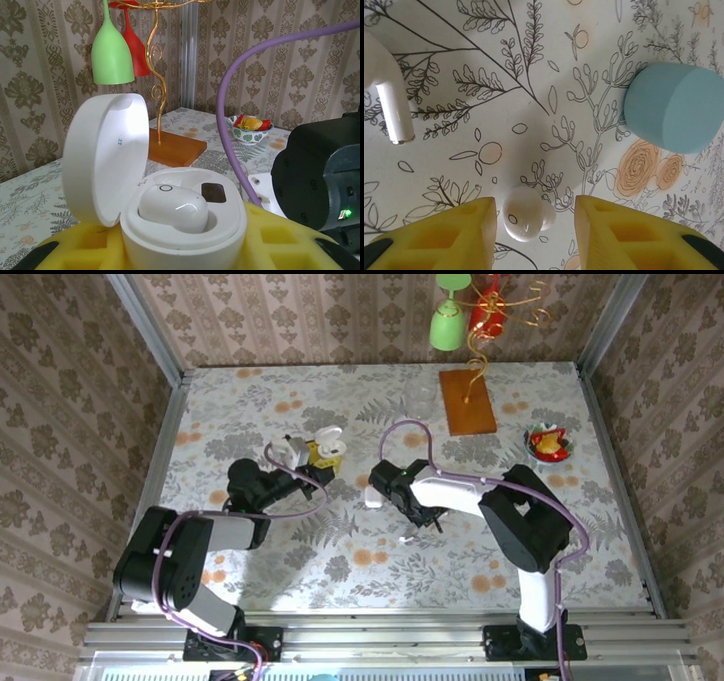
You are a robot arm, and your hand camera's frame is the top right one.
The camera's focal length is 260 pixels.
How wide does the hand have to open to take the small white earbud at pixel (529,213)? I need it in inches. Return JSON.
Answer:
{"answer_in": 0.7}
